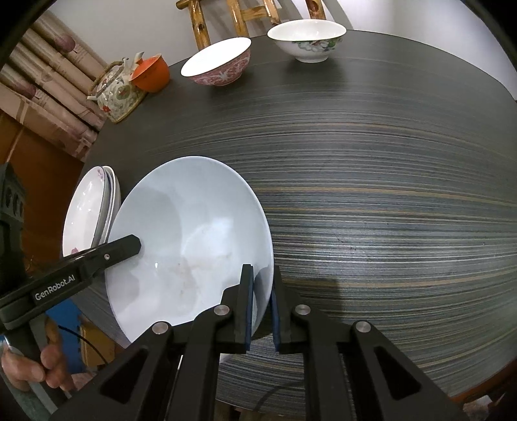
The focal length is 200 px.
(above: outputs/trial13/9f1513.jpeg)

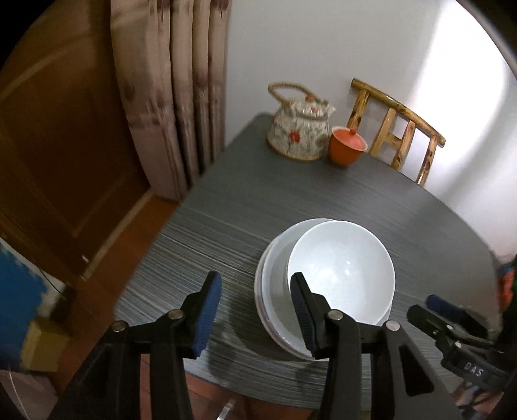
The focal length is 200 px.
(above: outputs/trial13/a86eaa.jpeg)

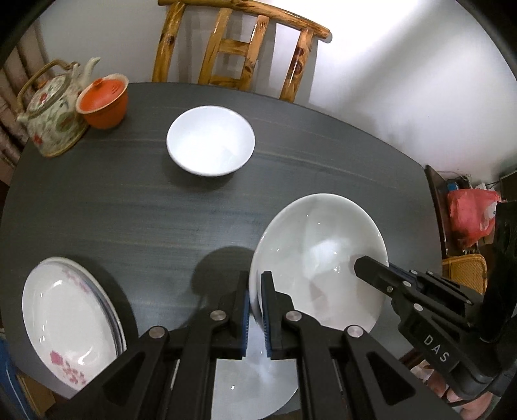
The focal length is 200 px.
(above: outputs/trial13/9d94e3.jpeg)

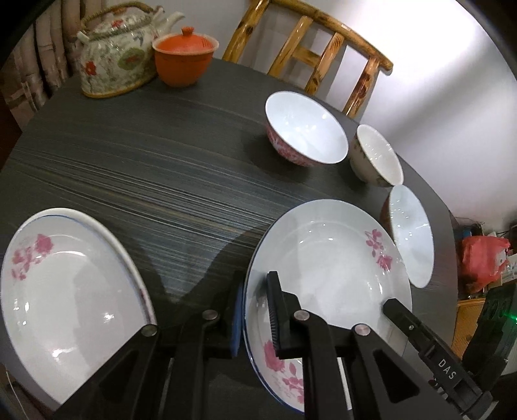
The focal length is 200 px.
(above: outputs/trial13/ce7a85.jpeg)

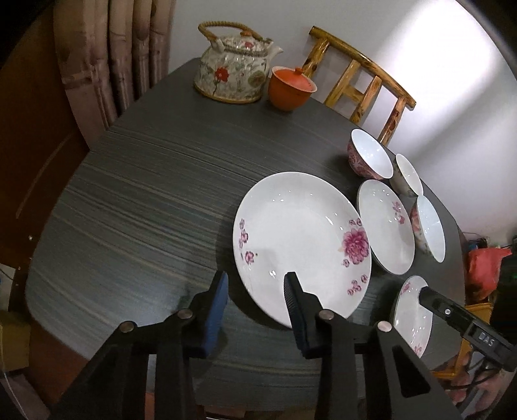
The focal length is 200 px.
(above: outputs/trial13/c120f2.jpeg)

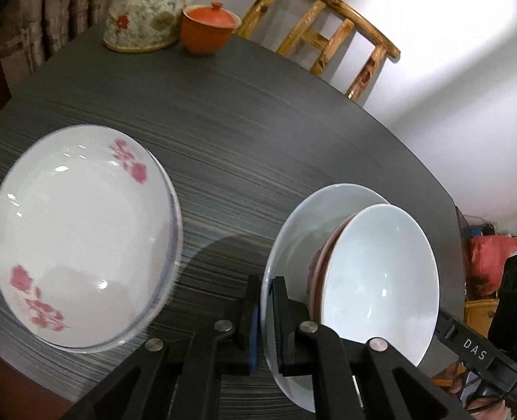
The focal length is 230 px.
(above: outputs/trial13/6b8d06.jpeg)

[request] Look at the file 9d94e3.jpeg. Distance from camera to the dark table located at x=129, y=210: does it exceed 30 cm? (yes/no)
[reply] No.
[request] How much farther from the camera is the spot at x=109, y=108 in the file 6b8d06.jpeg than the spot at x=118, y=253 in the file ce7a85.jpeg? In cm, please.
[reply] 8.4 cm.
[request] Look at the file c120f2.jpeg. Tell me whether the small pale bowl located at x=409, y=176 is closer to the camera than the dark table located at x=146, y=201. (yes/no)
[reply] No.
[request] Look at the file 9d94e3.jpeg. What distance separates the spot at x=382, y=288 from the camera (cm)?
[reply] About 12.2 cm.
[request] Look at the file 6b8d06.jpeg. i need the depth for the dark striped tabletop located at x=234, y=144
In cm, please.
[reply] About 25.3 cm.
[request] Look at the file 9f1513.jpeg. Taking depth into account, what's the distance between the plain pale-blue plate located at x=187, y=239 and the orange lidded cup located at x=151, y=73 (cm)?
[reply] About 35.3 cm.
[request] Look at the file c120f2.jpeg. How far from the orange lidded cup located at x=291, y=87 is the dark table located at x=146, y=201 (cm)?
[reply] About 27.9 cm.
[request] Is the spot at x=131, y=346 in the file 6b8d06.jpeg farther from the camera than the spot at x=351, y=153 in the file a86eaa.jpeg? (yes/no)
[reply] No.
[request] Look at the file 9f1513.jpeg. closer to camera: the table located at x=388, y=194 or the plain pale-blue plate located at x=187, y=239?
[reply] The table.
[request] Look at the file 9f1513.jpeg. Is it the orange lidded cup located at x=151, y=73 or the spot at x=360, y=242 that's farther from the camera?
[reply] The orange lidded cup located at x=151, y=73.
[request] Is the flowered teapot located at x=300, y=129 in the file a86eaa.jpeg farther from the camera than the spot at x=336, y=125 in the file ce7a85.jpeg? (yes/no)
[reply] Yes.
